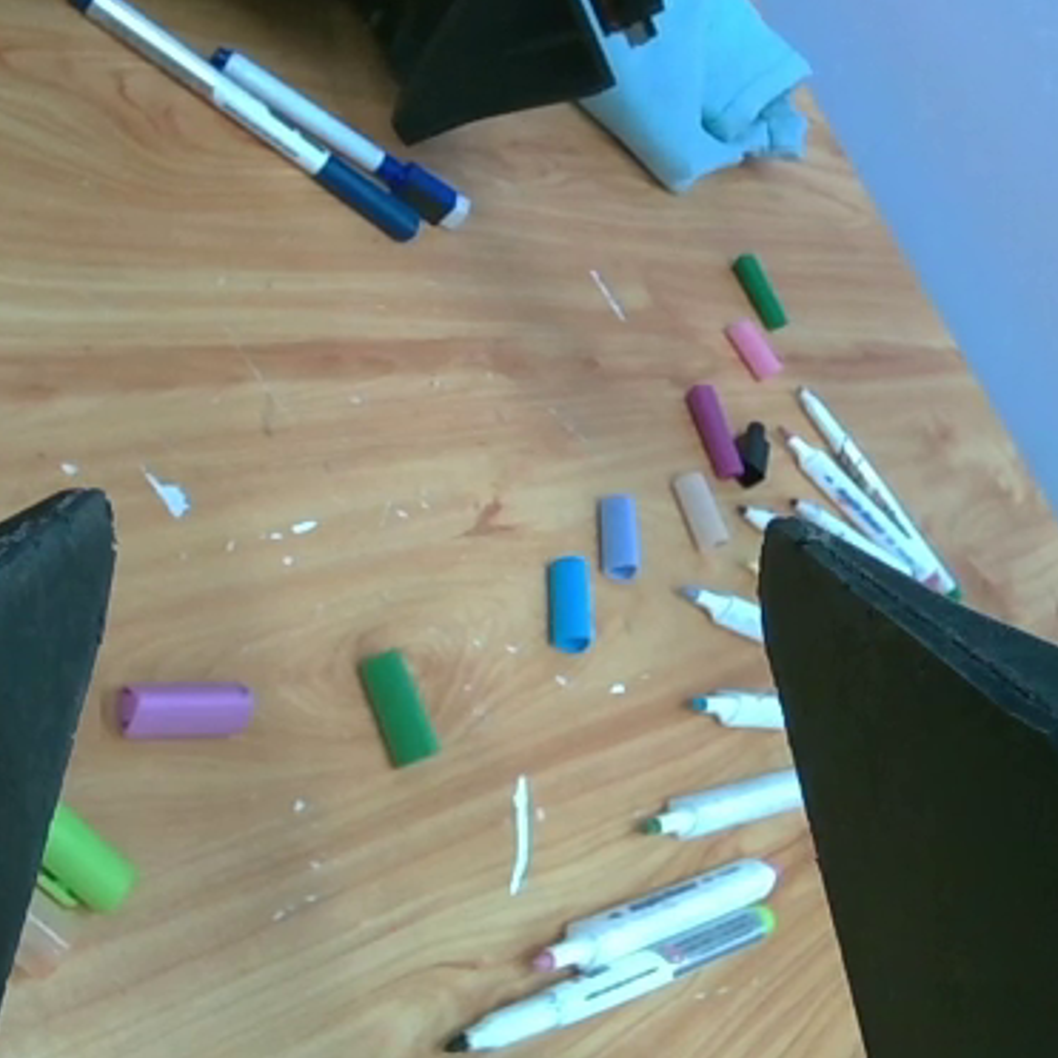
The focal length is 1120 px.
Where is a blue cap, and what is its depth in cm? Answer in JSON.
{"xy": [568, 577], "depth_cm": 37.0}
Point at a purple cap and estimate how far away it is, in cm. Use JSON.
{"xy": [149, 711], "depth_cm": 25.6}
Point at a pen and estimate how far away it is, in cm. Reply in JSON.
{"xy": [106, 7], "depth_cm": 36.5}
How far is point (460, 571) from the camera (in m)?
0.35
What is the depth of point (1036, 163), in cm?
76.6
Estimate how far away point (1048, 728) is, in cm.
7.9
